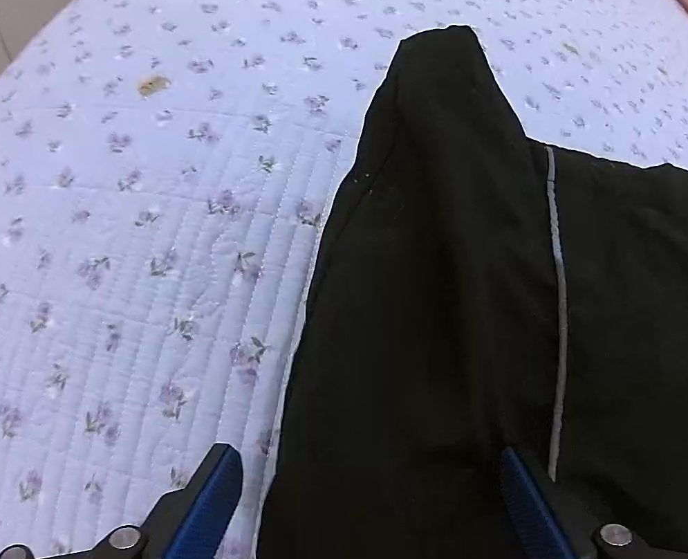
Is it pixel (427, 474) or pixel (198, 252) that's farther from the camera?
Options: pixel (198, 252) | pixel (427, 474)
pixel (198, 252)

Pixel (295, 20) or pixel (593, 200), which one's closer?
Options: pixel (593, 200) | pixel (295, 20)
pixel (593, 200)

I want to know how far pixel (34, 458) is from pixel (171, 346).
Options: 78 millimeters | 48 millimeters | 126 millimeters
78 millimeters

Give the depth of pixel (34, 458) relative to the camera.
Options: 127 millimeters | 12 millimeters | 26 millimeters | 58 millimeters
127 millimeters

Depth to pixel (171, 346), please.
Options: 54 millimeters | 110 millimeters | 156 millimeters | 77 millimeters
156 millimeters

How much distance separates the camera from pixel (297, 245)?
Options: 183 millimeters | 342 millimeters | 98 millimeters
183 millimeters

